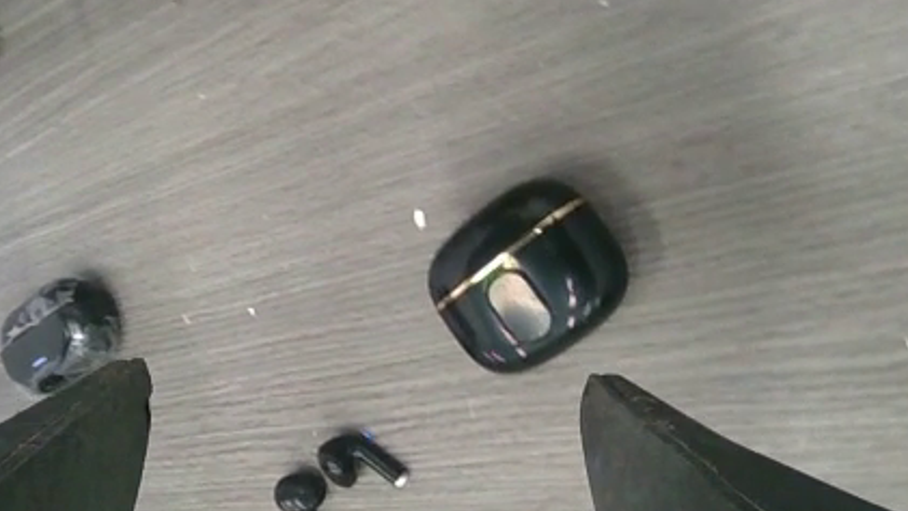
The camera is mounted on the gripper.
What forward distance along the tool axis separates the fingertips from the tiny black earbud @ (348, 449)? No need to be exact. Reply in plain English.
61 millimetres.
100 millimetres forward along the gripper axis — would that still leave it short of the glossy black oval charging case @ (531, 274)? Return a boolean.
False
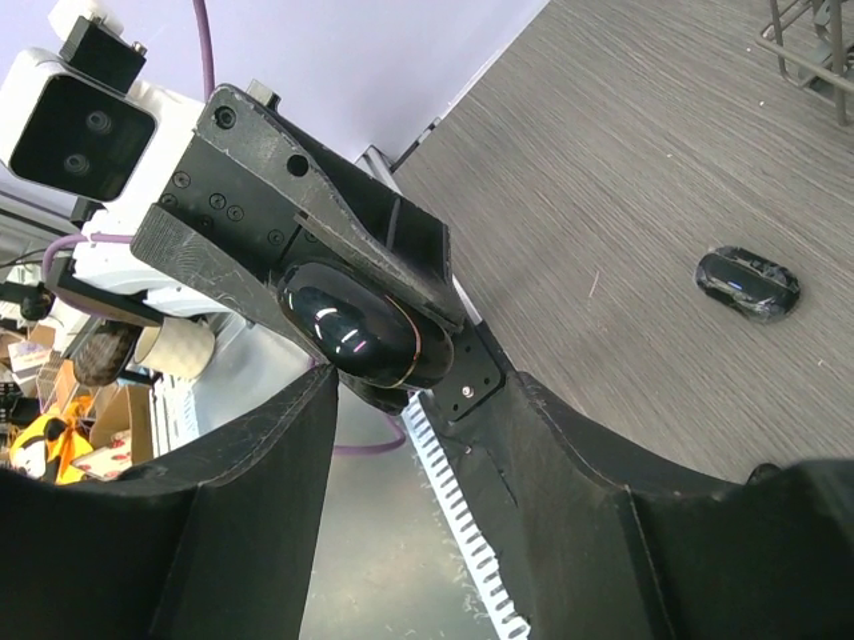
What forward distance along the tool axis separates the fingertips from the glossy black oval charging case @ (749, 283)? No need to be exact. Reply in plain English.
160 millimetres.
